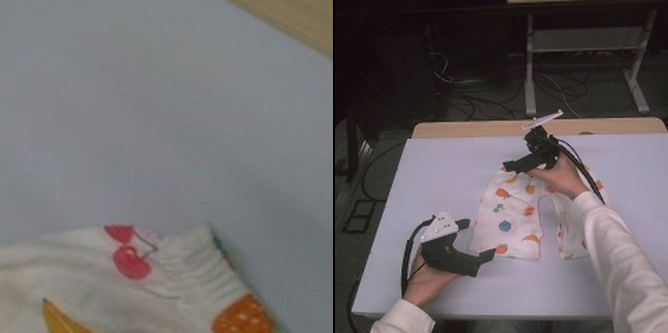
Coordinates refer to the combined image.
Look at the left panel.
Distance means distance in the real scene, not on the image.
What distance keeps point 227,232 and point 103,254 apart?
0.164 ft

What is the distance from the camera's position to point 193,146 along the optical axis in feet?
0.731

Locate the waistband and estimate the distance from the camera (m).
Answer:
(171,263), 0.176 m

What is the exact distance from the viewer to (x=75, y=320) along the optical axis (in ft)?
0.561

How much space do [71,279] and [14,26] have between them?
158mm

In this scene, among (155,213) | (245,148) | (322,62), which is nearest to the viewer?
(155,213)

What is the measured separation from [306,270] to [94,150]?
9.8cm

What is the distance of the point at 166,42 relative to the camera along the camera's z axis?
26.1 cm

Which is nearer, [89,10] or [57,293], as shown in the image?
[57,293]

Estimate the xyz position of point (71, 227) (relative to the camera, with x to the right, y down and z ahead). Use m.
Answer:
(-0.039, 0.025, 0.197)

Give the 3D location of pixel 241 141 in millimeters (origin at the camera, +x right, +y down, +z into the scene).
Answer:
(31, -11, 225)

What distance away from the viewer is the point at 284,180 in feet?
0.704

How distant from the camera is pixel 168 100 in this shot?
0.238m

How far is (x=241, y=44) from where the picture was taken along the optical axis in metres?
0.260

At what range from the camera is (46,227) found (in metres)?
0.196

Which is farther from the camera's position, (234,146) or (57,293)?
(234,146)

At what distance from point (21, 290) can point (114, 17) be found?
0.161 meters

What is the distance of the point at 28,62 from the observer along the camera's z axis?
0.825 feet
